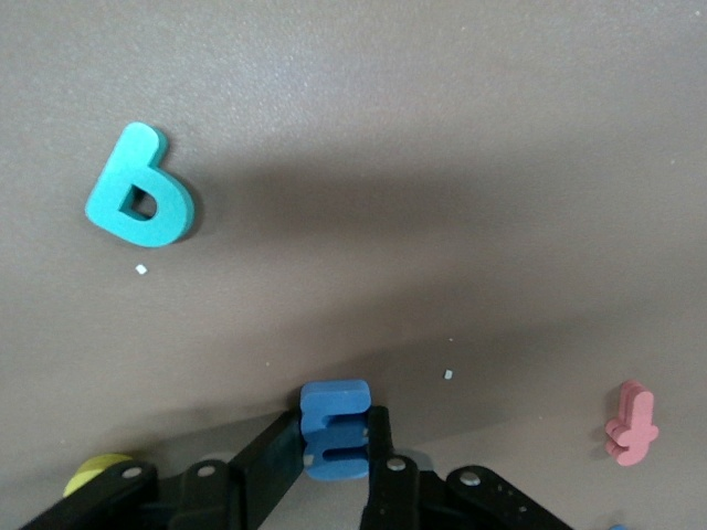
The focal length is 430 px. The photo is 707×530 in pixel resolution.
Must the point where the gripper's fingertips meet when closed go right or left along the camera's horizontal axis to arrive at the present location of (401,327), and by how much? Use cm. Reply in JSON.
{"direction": "right", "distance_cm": 2.6}

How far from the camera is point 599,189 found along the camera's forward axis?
0.146 m

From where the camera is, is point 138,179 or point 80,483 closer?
point 138,179

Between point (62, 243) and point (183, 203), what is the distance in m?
0.041

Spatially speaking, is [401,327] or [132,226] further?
[401,327]

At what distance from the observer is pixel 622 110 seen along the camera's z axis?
0.457ft

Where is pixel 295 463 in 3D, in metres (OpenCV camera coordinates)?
(-0.021, 0.067, 0.148)

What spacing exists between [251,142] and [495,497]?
0.115 meters

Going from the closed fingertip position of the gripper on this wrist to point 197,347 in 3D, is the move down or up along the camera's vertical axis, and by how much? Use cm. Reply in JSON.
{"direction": "up", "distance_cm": 3.7}

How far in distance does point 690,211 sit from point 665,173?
1.8 centimetres

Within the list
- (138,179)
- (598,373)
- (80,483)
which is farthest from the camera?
(598,373)

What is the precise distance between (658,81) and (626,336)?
3.56 inches

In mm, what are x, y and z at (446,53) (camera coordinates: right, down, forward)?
(27, -65, 128)

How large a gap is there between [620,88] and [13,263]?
0.197 meters

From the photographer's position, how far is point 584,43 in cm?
13.2

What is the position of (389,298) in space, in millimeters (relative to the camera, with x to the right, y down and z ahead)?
(11, 10, 146)

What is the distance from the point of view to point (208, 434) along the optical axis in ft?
0.492

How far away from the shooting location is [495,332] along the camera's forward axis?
15.5 centimetres

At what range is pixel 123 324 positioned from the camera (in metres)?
0.136

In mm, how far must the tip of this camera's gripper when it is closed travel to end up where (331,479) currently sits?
18

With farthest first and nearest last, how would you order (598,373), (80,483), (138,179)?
1. (598,373)
2. (80,483)
3. (138,179)

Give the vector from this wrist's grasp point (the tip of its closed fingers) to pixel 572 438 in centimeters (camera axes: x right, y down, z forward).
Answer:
(9.8, 0.6, 0.8)

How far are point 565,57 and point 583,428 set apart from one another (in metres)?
0.139

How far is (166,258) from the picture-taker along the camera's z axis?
0.133 meters

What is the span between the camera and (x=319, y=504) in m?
0.164

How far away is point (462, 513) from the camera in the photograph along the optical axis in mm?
104
